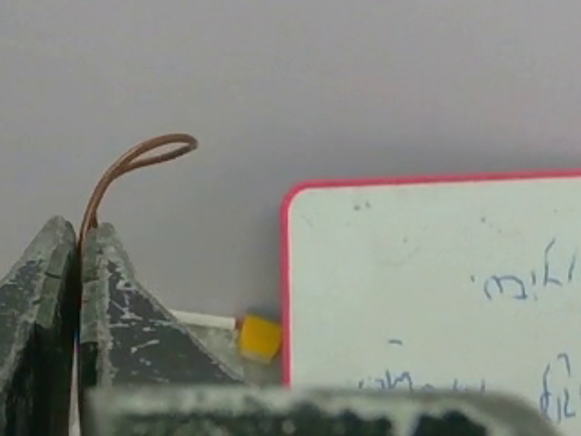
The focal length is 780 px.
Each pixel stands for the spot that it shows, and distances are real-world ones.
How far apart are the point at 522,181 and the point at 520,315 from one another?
119mm

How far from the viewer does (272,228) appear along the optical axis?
79.8 centimetres

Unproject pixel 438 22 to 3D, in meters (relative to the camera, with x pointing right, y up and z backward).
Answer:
(0.118, 0.161, -0.669)

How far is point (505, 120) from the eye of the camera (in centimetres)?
74.4

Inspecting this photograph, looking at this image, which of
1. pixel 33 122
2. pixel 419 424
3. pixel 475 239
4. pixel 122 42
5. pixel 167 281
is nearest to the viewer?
pixel 419 424

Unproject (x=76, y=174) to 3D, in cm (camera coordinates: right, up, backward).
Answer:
(-20.3, 4.0, -72.4)

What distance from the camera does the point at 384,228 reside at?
703 mm

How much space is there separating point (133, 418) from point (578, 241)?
78.5 cm

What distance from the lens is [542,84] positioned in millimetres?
723

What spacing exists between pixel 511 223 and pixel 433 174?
0.081 meters

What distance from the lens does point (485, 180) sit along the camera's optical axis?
2.407 feet

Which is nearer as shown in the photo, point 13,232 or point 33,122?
point 33,122

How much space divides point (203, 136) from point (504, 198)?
268 millimetres

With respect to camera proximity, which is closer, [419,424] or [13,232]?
[419,424]

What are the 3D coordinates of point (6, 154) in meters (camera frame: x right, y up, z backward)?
(-0.266, 0.058, -0.699)

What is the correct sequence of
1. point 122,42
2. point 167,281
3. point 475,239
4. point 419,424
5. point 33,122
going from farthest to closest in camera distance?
point 167,281, point 475,239, point 33,122, point 122,42, point 419,424

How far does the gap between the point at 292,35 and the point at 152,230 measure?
0.250 metres

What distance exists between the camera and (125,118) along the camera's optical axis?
2.264 feet

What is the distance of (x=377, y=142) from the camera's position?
743 mm

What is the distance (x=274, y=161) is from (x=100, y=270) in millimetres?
635

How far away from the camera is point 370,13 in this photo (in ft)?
2.146

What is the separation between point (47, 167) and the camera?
714 mm

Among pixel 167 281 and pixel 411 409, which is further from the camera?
pixel 167 281
